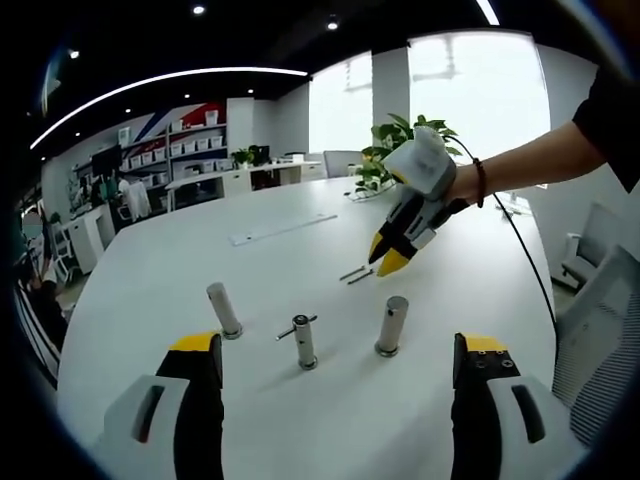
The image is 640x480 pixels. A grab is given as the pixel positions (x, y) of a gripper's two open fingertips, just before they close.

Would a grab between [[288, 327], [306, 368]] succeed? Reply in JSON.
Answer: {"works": true}

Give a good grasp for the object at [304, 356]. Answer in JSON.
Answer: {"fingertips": [[286, 325], [319, 368]]}

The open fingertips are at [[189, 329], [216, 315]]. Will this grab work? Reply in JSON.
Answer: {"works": false, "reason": "finger_hits_object"}

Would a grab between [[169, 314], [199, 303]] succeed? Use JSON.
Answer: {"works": false, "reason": "misses"}

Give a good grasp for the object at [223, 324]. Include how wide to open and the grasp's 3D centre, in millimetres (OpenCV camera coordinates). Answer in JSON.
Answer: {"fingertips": [[206, 317], [241, 304]], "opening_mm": 42, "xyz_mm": [-116, 72, 196]}

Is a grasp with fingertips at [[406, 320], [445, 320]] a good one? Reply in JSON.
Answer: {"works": false, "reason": "finger_hits_object"}

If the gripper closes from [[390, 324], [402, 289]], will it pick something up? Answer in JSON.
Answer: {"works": false, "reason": "finger_hits_object"}

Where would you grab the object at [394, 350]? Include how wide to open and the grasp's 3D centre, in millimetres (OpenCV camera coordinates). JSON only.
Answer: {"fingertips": [[369, 324], [413, 327]], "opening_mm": 42, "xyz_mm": [55, 77, 181]}

